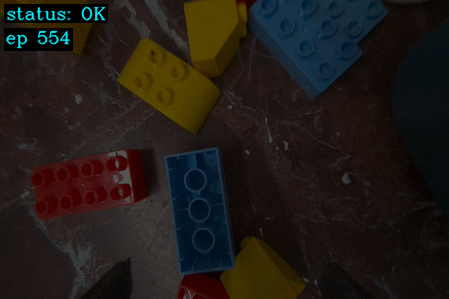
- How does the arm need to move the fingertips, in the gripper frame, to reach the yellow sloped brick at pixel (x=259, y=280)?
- 0.9 inches to the right, then 1.3 inches down, then 0.8 inches forward
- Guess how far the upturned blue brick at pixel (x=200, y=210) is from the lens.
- about 5.4 inches
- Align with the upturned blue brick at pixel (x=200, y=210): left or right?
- left
